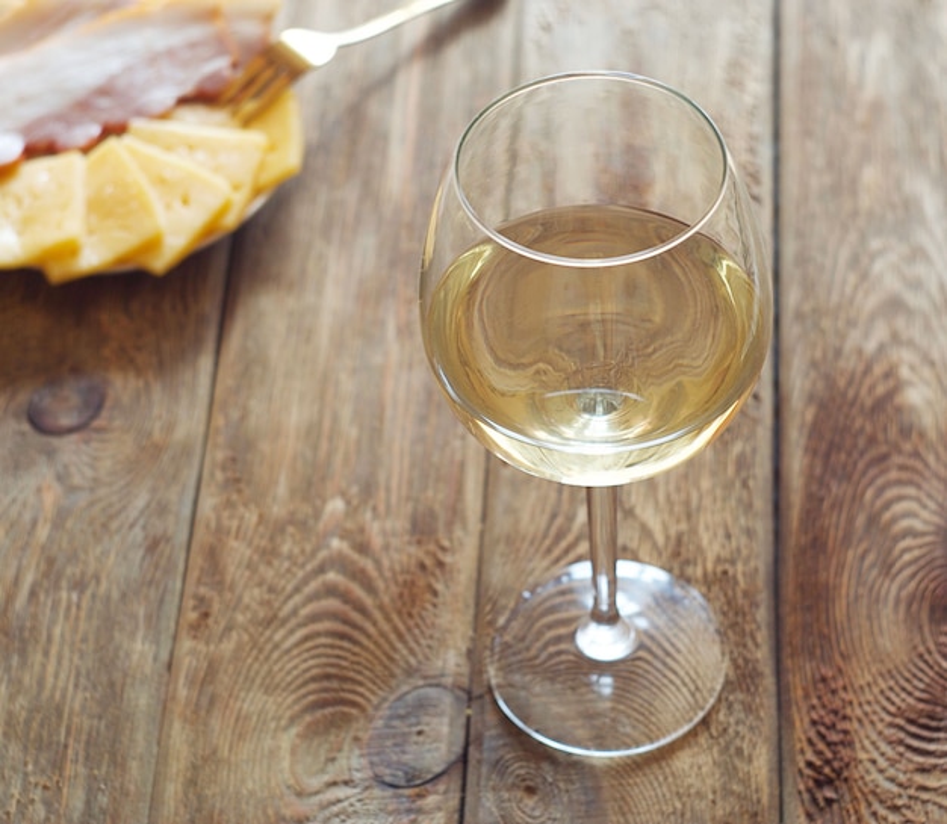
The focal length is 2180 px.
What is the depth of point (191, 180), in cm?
75.8
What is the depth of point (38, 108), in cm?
78.1
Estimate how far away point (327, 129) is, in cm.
81.8
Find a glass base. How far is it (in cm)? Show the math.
Location: (607, 685)
Endpoints: (492, 676), (722, 652)
Span in pixels = sqrt((722 - 492)**2 + (676 - 652)**2) = 231 px
True span ~ 7.2 cm
Distance from the camera = focal length * true span / span in pixels = 2180 * 7.2 / 231 = 67.9 cm
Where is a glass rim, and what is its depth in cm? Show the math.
Location: (593, 262)
Endpoints: (451, 174), (732, 171)
Span in pixels = sqrt((732 - 451)**2 + (174 - 171)**2) = 281 px
True span ~ 6.9 cm
Distance from the camera = focal length * true span / span in pixels = 2180 * 6.9 / 281 = 53.5 cm
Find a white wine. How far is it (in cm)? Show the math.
Location: (595, 345)
Endpoints: (425, 345), (767, 342)
Span in pixels = sqrt((767 - 425)**2 + (345 - 342)**2) = 342 px
True span ~ 9.0 cm
Distance from the camera = focal length * true span / span in pixels = 2180 * 9.0 / 342 = 57.4 cm
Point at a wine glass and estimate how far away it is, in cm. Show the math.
Location: (596, 369)
Endpoints: (584, 73), (608, 750)
Span in pixels = sqrt((608 - 584)**2 + (750 - 73)**2) = 677 px
True span ~ 18.0 cm
Distance from the camera = focal length * true span / span in pixels = 2180 * 18.0 / 677 = 58.0 cm
